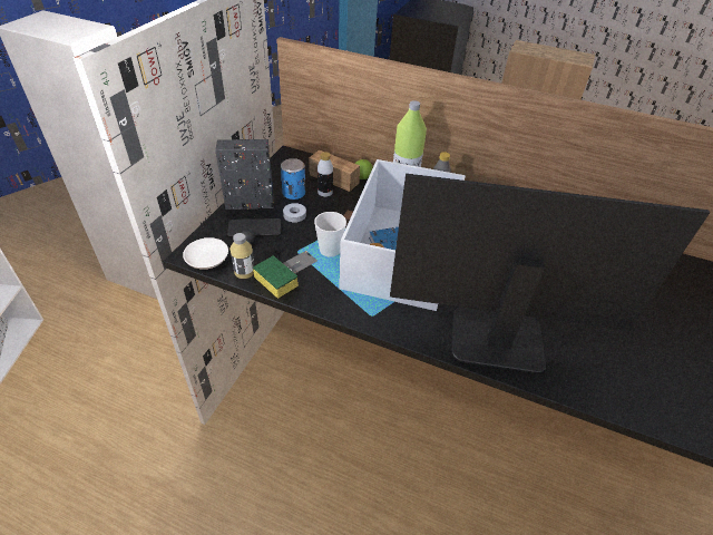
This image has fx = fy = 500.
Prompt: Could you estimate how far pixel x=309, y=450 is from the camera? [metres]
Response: 1.96 m

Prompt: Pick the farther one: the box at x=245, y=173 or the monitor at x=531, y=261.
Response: the box

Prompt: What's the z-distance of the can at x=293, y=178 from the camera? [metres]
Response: 1.54 m

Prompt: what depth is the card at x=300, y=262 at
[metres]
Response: 1.39 m

